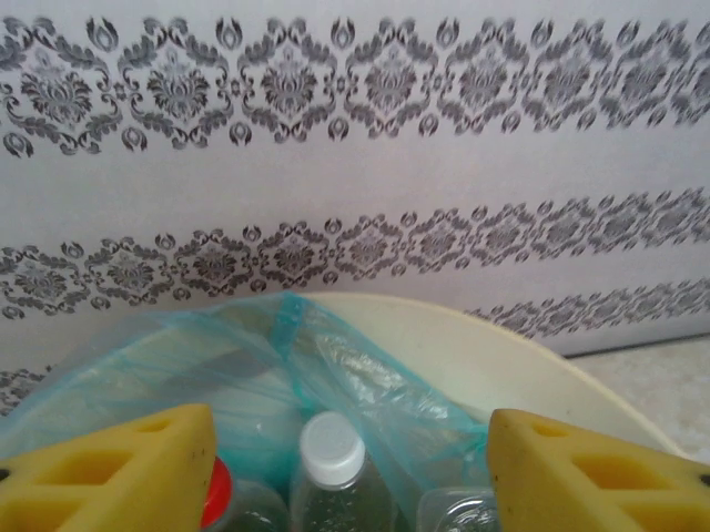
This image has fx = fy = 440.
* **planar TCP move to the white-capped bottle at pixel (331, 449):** left by 0.9 centimetres and down by 9.7 centimetres
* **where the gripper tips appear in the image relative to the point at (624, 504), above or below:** above
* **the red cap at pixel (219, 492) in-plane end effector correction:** left by 5.5 centimetres and down by 9.2 centimetres
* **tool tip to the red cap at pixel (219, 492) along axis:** 5.3 centimetres
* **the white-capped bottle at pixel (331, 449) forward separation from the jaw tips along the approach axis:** 8.0 centimetres
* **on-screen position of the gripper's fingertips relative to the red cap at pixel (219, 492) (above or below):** above
